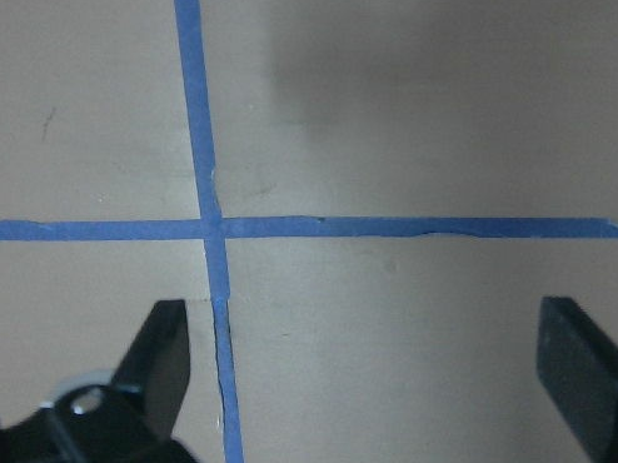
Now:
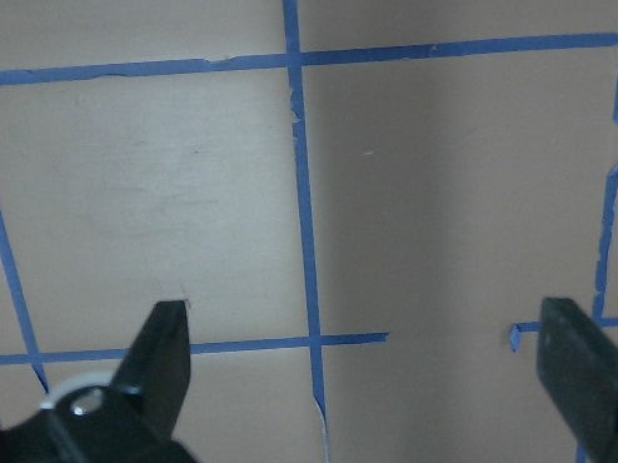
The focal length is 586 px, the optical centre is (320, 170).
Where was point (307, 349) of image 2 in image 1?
out of view
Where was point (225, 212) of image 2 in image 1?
hidden
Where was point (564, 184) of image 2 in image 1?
out of view
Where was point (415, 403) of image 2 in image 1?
out of view
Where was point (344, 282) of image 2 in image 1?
out of view
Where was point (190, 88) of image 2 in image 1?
[574, 261]
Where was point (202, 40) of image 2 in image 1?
[611, 192]
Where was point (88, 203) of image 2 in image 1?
[372, 407]
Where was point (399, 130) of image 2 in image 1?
out of view
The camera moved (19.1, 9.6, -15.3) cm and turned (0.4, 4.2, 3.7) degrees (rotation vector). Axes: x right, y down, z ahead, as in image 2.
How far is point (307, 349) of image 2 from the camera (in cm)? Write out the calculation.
Match in image 1: out of view, so can't triangulate
Depth by eye: about 49.8 cm
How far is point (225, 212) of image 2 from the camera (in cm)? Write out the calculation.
Match in image 1: hidden, so can't triangulate
Depth by eye: about 45.4 cm
